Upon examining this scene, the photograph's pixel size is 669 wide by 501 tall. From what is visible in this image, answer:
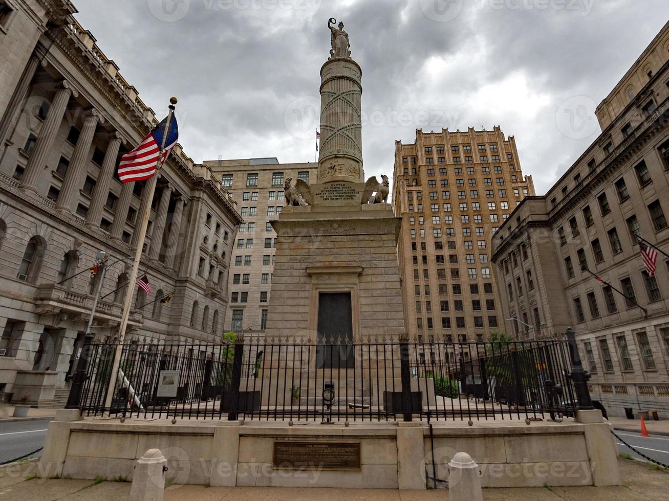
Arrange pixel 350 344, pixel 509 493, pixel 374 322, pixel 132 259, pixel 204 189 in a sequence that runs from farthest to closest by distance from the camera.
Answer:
pixel 204 189 → pixel 132 259 → pixel 374 322 → pixel 350 344 → pixel 509 493

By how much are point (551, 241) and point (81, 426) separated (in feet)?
167

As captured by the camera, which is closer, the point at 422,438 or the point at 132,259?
the point at 422,438

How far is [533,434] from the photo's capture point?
6496 millimetres

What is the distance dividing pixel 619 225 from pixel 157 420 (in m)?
40.9

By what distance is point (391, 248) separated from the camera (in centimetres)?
1455

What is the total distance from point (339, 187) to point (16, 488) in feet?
44.7

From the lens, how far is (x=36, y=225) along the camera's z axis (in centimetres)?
2804

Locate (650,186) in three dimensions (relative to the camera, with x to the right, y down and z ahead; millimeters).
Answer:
(27002, -5458, 30347)

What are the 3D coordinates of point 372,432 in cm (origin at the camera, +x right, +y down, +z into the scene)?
(69, 330, 651)

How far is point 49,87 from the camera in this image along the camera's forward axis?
31584 millimetres

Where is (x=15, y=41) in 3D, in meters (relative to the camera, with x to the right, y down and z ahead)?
(-22.55, -14.78, 25.83)

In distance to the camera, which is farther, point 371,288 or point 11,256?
point 11,256

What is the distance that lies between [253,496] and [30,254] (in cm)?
3169

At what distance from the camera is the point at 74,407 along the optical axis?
7.93 metres

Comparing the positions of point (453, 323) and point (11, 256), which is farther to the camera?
point (453, 323)

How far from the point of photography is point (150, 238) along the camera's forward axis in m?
45.6

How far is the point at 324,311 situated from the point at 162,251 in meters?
41.4

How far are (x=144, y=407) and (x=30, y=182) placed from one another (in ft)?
93.6

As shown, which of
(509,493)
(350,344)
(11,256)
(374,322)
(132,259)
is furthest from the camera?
(132,259)

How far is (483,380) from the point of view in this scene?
31.7ft

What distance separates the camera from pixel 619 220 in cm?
3380

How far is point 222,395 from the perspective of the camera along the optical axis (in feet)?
26.0
